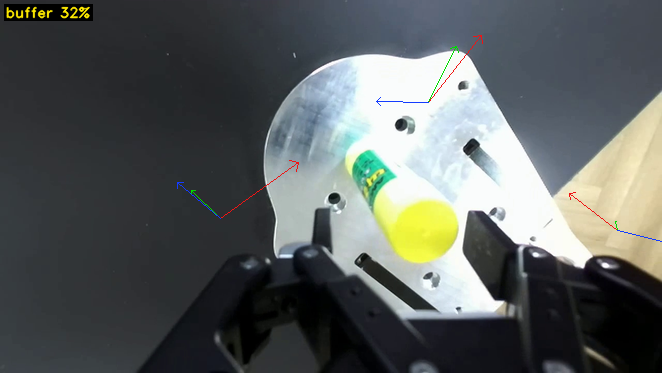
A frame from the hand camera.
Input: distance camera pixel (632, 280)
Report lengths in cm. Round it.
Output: 11 cm
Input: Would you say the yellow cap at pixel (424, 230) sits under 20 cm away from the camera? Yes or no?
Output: Yes
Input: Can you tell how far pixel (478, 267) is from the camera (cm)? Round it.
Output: 15 cm
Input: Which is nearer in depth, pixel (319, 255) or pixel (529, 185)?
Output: Pixel (319, 255)
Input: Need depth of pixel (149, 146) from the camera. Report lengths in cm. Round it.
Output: 26 cm
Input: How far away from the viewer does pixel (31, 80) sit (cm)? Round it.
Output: 24 cm
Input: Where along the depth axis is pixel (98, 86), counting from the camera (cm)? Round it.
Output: 25 cm
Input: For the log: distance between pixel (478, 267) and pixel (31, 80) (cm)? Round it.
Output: 28 cm
